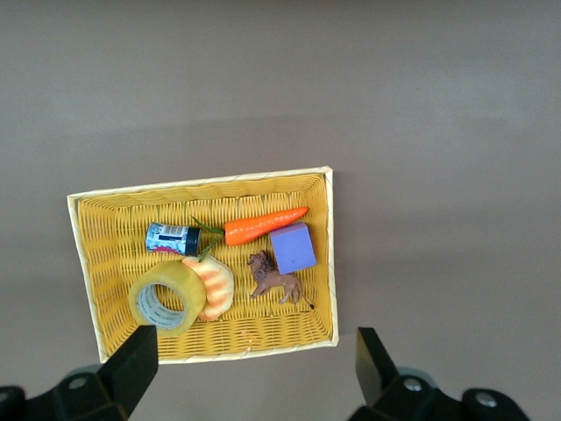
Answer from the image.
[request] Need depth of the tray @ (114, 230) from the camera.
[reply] 55.9cm
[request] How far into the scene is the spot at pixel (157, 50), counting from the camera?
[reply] 52.4cm
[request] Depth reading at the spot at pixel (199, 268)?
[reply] 55.1cm
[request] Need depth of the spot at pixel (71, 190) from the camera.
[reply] 55.3cm
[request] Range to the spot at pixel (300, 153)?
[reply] 56.2cm
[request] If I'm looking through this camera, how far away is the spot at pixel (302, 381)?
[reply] 63.0cm
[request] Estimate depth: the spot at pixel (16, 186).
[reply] 54.7cm
